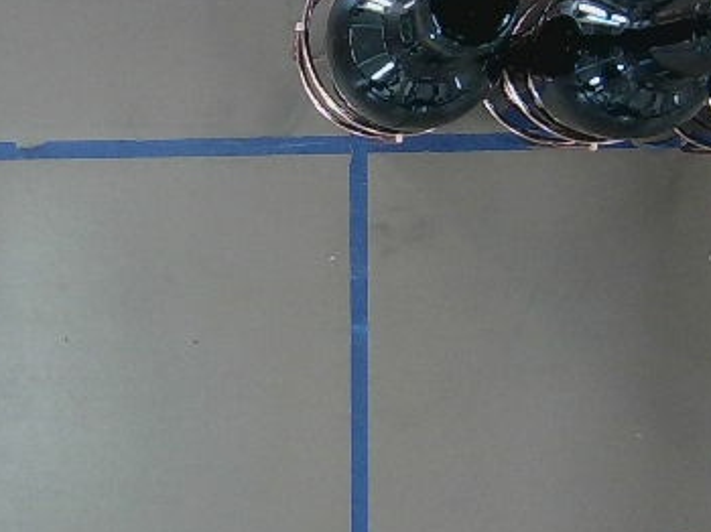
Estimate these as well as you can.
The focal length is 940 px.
Judging by eye, the bottle mouths seen at (468, 5) are 26cm from the camera.
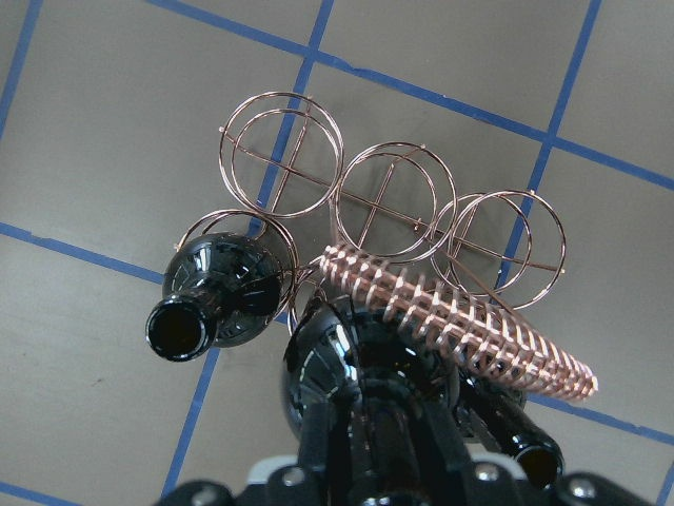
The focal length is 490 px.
Judging by eye, the wine seen at (336, 357) is 19cm from the camera.
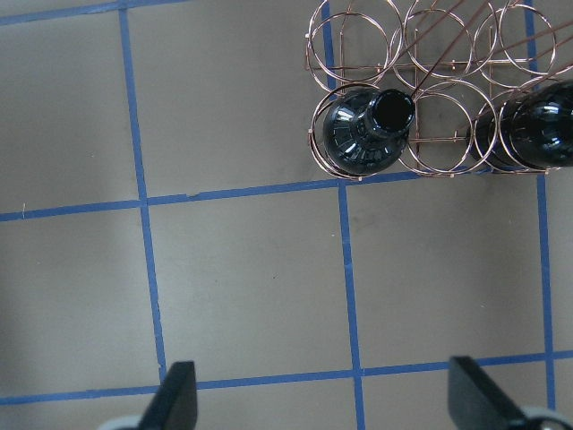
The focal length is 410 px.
Judging by eye, the basket seen at (430, 53) is 48cm from the camera.
